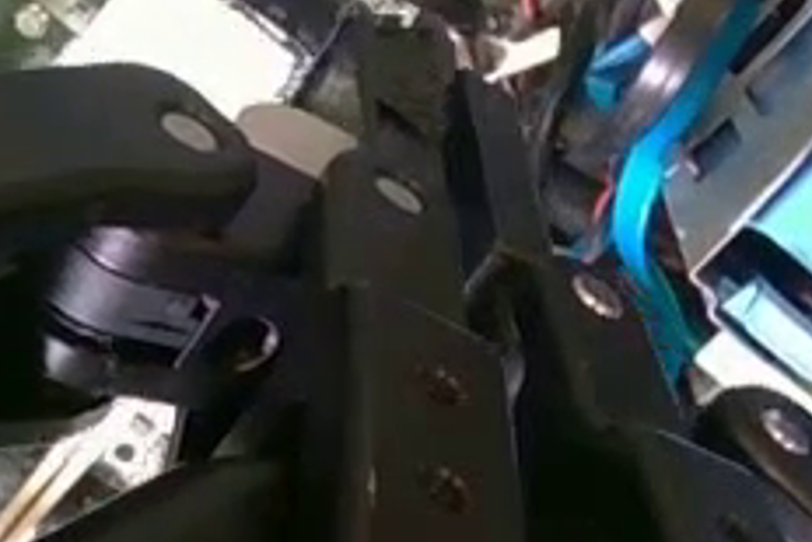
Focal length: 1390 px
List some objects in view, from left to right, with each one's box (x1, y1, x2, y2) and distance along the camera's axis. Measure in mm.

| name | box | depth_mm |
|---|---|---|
| black cable | [528, 10, 602, 192] | 264 |
| blue flat cable | [584, 31, 651, 112] | 247 |

